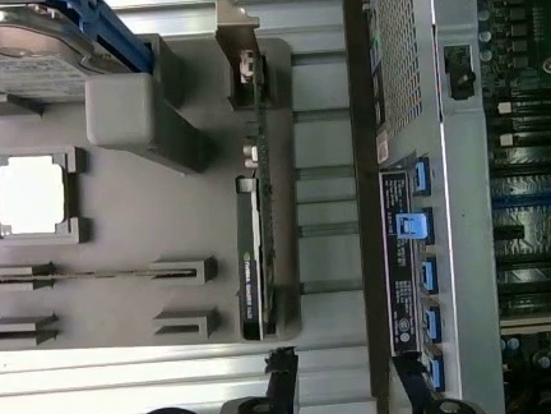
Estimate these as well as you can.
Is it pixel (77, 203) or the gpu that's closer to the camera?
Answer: the gpu
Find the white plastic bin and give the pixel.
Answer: can't see any white plastic bin
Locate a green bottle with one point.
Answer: not in view
